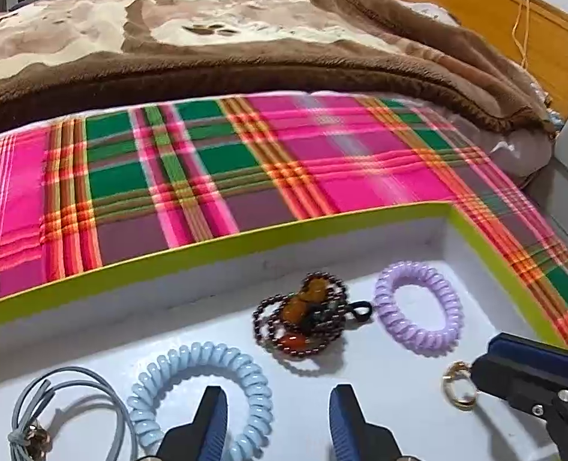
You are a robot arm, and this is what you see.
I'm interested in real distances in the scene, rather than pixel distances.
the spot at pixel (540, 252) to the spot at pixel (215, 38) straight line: 69.6 cm
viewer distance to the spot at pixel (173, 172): 23.1 cm
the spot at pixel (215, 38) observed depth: 69.0 cm
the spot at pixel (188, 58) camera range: 42.2 cm
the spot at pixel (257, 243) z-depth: 16.0 cm
